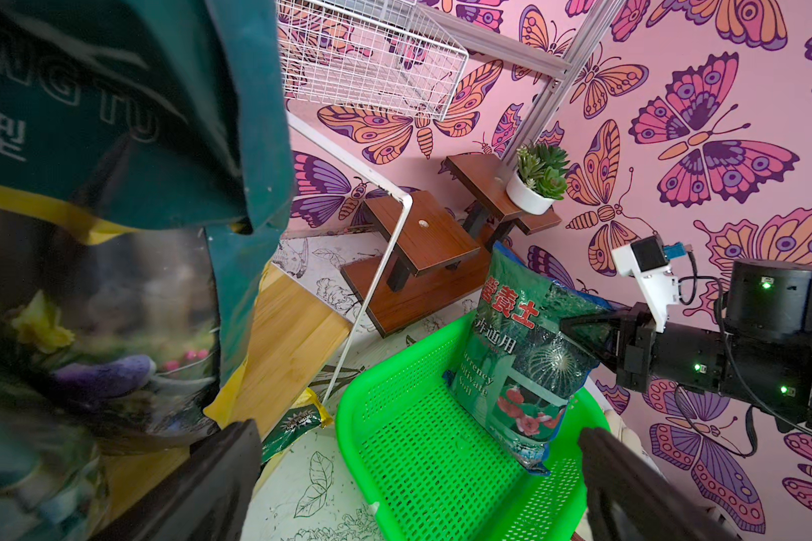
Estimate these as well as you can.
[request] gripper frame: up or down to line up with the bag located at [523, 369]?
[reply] In the tool frame, the vertical direction toward the bag located at [523, 369] is down.
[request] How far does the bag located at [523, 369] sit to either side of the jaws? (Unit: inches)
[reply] Laterally, the bag located at [523, 369] lies away from the gripper tips by 5.4 in to the right.
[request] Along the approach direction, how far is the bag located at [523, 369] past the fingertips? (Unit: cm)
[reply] The approach depth from the fingertips to the bag located at [523, 369] is about 26.9 cm.
